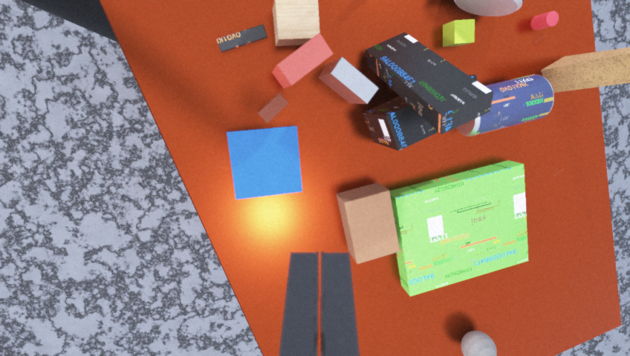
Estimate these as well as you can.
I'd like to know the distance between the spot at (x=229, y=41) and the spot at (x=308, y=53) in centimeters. 13.0 centimetres.
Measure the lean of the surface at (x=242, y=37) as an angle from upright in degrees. 90°.
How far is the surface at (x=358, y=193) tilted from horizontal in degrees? 90°.
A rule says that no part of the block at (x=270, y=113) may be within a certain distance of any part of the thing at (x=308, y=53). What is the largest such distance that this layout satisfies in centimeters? 0.9 centimetres.
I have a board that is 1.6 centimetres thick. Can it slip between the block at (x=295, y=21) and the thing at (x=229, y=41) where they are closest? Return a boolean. False
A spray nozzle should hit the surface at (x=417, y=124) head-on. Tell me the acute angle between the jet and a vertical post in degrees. 0°.
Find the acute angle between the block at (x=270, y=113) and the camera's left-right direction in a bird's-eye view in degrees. 43°.
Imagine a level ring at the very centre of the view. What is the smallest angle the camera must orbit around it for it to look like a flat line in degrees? 74°.
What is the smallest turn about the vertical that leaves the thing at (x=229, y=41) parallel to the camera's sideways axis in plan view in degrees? 18°.
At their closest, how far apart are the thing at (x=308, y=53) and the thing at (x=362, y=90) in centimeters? 1.2 centimetres.
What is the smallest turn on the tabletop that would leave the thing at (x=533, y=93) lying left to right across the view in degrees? 12°.
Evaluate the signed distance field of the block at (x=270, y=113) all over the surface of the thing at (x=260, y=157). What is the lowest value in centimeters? 0.8 centimetres.
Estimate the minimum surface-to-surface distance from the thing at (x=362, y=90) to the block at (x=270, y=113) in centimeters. 5.5 centimetres.
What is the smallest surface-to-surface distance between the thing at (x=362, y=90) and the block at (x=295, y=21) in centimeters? 3.2 centimetres.
